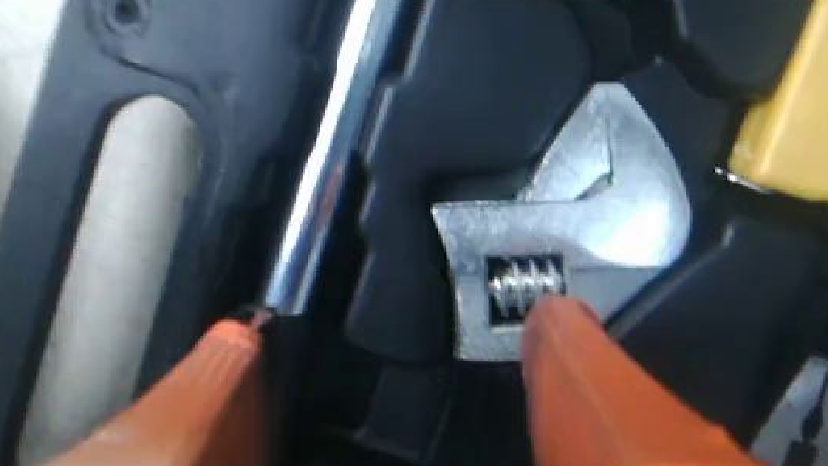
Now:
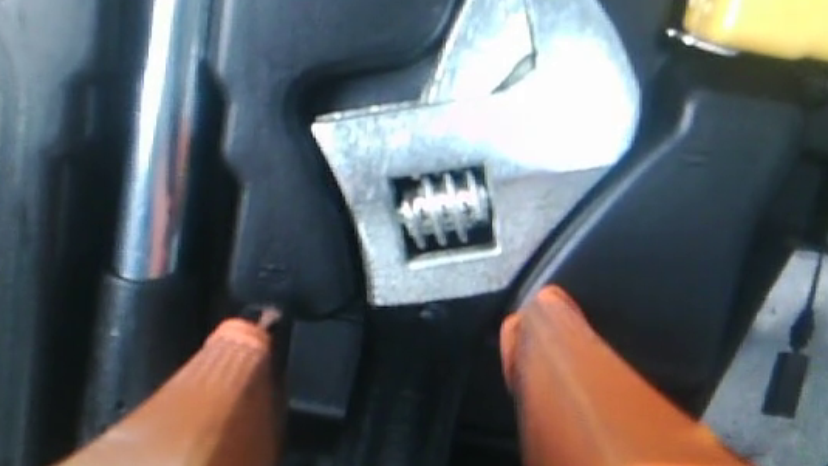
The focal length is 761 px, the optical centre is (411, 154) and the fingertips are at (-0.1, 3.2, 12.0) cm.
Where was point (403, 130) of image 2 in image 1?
[502, 220]
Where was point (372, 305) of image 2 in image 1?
[456, 359]
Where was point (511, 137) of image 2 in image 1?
[587, 234]
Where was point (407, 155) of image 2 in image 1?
[504, 240]
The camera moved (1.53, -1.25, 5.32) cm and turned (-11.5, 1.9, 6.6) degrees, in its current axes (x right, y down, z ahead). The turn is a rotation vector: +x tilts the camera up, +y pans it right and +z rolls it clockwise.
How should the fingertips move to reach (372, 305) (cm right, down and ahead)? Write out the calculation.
Match in image 1: (456, 359)
Lens distortion: small
Without the rotation = (456, 359) rotated by (11.5, -1.9, -6.6) degrees = (444, 197)
Parallax in y = 197 - 305 = -108 px
Pixels from centre = 197 - 154 = 43 px
Depth = (focal length * move down - pixels from centre * move ahead) / parallax = (761 * (-1.25) - 43 * 5.32) / (-108) = (-951.25 - 228.76) / (-108) = -1180.01 / (-108) = 10.9 cm
Right of the camera = (x - centre x) * depth / focal length = (372 - 411) * 10.9 / 761 = -0.6 cm
Down from the camera = (y - centre y) * depth / focal length = (305 - 154) * 10.9 / 761 = 2.2 cm
From the fingertips = (right, down, depth) - fingertips = (-0.6, 2.2, 10.9) - (-0.1, 3.2, 12.0) = (-0.5, -1.0, -1.1) cm
Would closing now pinch that exact spot? maybe
